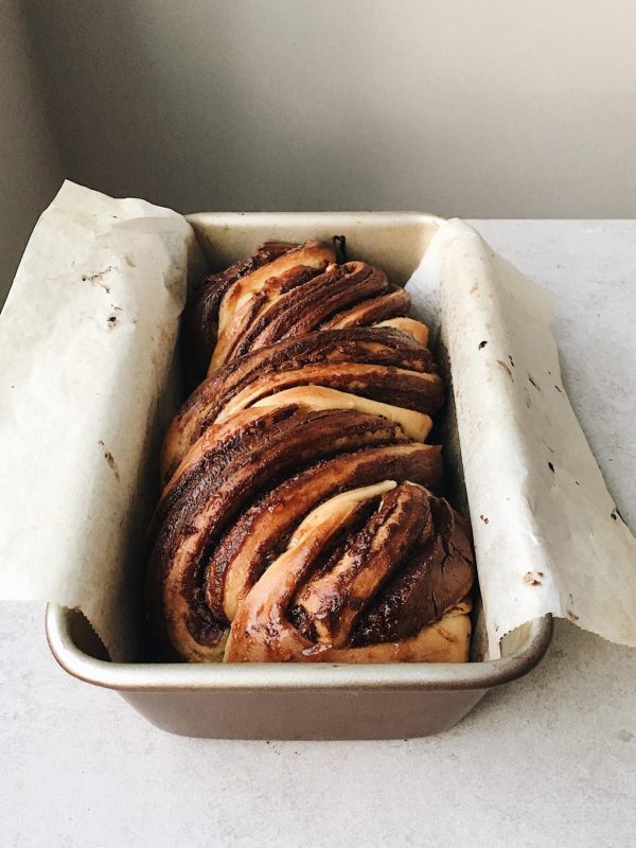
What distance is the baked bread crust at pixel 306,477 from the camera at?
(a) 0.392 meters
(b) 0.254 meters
(a)
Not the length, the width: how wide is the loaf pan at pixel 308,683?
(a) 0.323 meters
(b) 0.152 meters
(b)
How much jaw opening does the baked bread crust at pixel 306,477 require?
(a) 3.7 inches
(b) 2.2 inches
(a)
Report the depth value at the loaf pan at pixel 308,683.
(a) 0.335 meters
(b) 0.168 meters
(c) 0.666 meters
(a)
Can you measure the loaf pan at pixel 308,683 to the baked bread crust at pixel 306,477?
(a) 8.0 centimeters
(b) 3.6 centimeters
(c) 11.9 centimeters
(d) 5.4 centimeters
(a)
